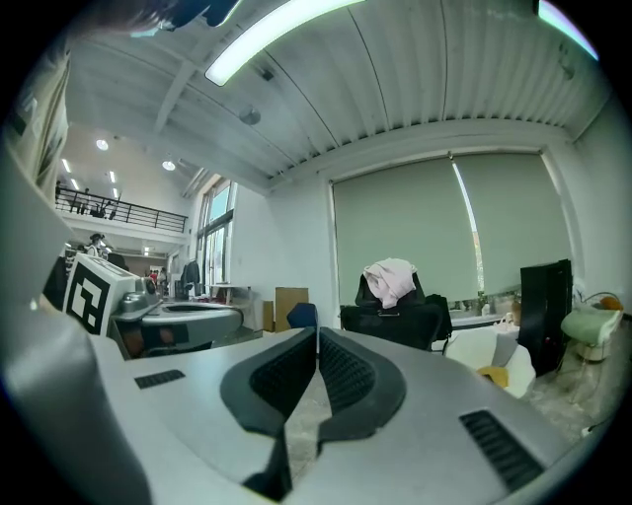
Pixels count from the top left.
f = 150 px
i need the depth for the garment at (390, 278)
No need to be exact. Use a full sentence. The depth of the garment at (390, 278) is 2 ft.
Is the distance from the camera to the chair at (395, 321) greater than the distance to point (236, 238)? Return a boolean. False
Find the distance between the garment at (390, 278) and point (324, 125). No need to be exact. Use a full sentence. The distance separating the garment at (390, 278) and point (324, 125) is roughly 6 ft.
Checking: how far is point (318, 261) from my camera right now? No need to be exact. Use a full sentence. Point (318, 261) lies at roughly 7 ft from the camera.
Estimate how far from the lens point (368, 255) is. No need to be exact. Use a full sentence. The camera's distance to point (368, 255) comes out to 6 ft.
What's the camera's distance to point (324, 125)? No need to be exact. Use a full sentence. Point (324, 125) sits 5 ft from the camera.
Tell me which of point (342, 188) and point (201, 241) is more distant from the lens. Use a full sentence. When point (342, 188) and point (201, 241) are compared by camera distance, the farther is point (201, 241).
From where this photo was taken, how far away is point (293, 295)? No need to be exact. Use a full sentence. Relative to the camera, point (293, 295) sits at a depth of 7 ft.
